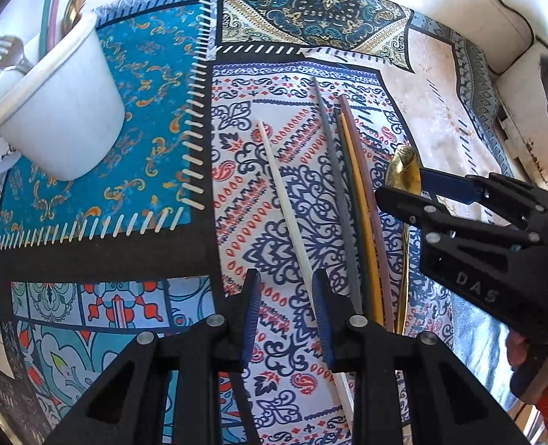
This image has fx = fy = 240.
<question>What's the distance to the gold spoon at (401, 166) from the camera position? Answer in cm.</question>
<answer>14.8cm</answer>
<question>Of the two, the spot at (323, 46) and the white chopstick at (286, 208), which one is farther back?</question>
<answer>The spot at (323, 46)</answer>
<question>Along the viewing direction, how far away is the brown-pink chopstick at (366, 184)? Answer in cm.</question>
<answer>15.3cm</answer>
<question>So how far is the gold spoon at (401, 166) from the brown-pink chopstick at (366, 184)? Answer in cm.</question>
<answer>3.1cm</answer>
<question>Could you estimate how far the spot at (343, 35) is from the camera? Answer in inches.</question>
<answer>8.2in</answer>
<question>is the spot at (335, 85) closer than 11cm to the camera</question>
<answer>No</answer>
